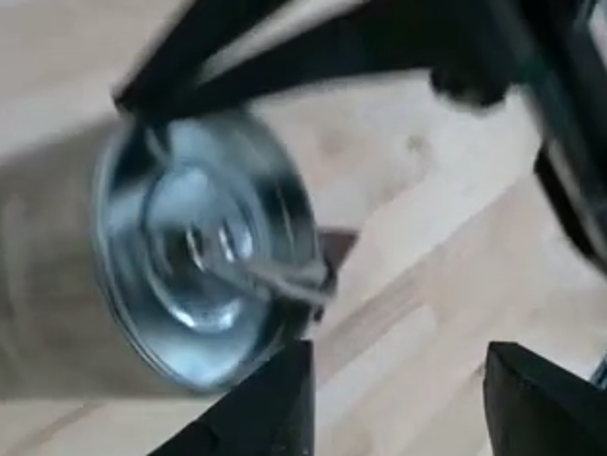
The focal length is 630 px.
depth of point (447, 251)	46.3 centimeters
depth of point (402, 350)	41.5 centimeters
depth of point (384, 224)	43.2 centimeters
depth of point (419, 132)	47.3 centimeters
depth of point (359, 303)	40.4 centimeters
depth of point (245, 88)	13.2 centimeters
